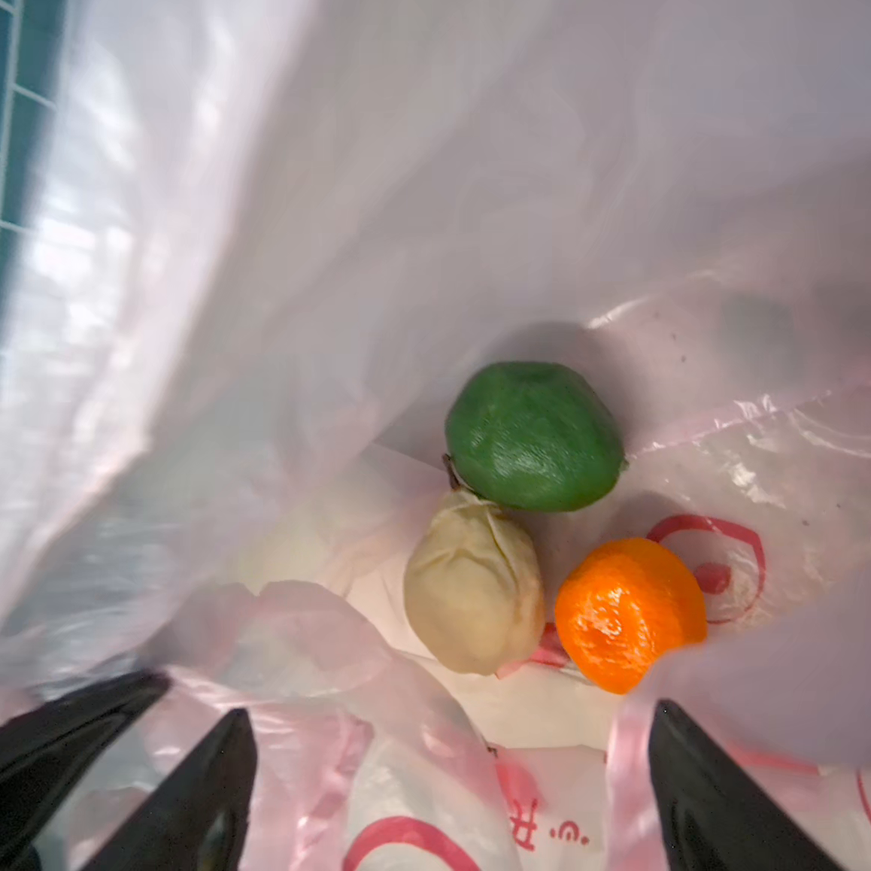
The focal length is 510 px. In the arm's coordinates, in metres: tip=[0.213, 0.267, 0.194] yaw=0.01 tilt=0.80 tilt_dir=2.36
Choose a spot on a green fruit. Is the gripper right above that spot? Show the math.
Green fruit: pixel (535, 436)
Going straight down, the gripper lands at: (632, 595)
Gap right in the picture: about -0.038 m
Gap up in the picture: about 0.059 m
Picture right, in the arm's axes = (cos(yaw), sin(yaw)) = (cos(0.01), sin(0.01)) = (1.000, 0.010)
Picture up, in the arm's axes = (-sin(yaw), cos(yaw)) = (-0.010, 1.000)
Move = gap right * picture right + gap up * picture up = -0.038 * (1.000, 0.010) + 0.059 * (-0.010, 1.000) = (-0.039, 0.059) m
New position = tip + move = (0.213, 0.267) + (-0.039, 0.059) = (0.174, 0.326) m
Distance to move = sqrt((-0.039)^2 + 0.059^2) = 0.071 m
Lined up (within 0.02 m)? 0.071 >= 0.02, so no
